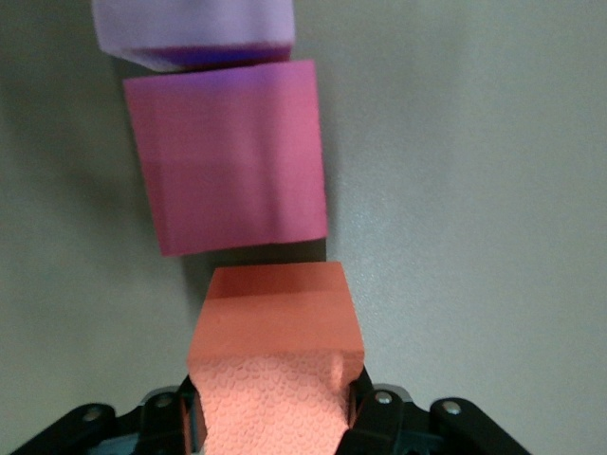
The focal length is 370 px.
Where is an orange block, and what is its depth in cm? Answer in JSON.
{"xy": [275, 357], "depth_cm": 11.9}
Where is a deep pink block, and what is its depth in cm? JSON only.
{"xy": [229, 137], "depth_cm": 11.7}
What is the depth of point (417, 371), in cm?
22.0
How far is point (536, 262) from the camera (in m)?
0.21
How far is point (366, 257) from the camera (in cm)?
19.7
